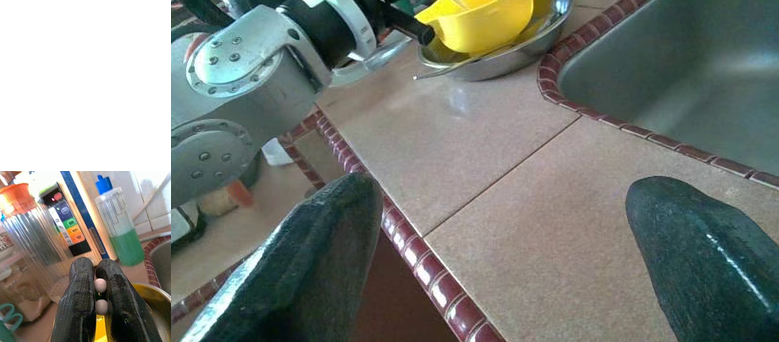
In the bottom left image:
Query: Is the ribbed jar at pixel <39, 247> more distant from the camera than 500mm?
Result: nope
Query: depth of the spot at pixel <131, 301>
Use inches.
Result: about 2.4in
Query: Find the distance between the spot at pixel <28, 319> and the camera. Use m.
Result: about 0.291m
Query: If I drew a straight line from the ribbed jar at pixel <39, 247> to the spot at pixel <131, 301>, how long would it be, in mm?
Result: about 241mm
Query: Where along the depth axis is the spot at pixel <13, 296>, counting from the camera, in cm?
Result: about 27.4cm
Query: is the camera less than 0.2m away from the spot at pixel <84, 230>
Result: nope
